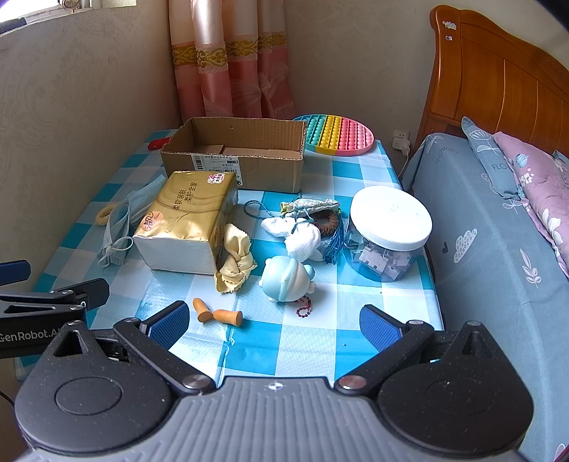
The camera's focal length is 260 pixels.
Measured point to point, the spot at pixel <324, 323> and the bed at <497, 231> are 59.8 cm apart.
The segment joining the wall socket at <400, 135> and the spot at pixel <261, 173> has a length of 110.3 cm.
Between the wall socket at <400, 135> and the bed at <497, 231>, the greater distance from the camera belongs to the wall socket.
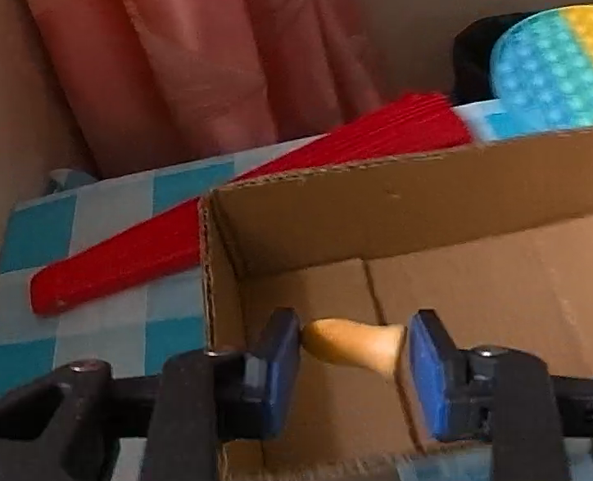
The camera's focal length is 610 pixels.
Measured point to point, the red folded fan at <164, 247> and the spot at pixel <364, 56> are 76.4 cm apart.
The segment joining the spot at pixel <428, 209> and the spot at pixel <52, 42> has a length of 35.4 cm.
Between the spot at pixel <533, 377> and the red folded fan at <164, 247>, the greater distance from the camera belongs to the red folded fan at <164, 247>.
